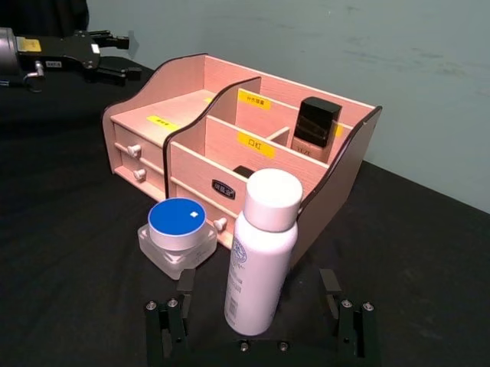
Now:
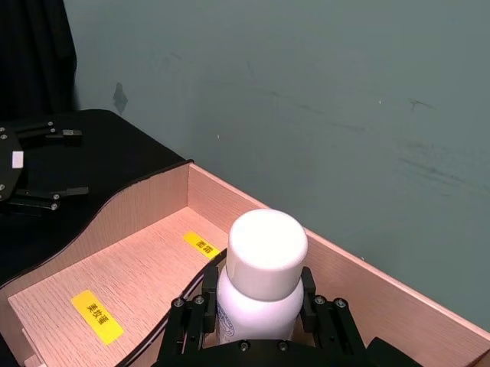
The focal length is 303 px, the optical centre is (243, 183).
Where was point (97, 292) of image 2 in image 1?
[159, 116]
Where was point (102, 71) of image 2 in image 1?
[114, 22]
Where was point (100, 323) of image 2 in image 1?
[165, 125]
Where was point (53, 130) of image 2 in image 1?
[110, 35]
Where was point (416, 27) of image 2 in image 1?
out of view
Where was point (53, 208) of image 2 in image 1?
[122, 76]
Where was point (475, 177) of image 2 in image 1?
[387, 53]
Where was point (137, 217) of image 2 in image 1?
[175, 86]
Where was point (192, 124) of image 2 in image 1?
hidden
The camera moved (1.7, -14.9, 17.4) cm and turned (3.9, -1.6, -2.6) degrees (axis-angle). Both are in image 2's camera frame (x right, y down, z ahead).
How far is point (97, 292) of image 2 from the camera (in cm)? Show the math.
Same point in image 1: (159, 116)
Lens distortion: small
Without the rotation = (159, 116) rotated by (-3.9, 1.6, 2.6) degrees = (172, 134)
Disparity in y = 134 - 292 = -158 px
Pixels from centre = 134 - 183 = -49 px
Depth = (focal length * move down - pixels from centre * move ahead) / disparity = (303 * (-14.9) - (-49) * 17.4) / (-158) = (-4514.7 - (-852.6)) / (-158) = -3662.1 / (-158) = 23.2 cm
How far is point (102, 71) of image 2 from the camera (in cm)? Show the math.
Same point in image 1: (114, 22)
Lens distortion: small
Without the rotation = (114, 22) rotated by (-3.9, 1.6, 2.6) degrees = (135, 44)
Disparity in x = 135 - 102 = 33 px
Pixels from centre = 135 - 243 = -108 px
Depth = (focal length * move right - pixels from centre * move ahead) / disparity = (303 * 1.7 - (-108) * 17.4) / 33 = (515.1 - (-1879.2)) / 33 = 2394.3 / 33 = 72.6 cm
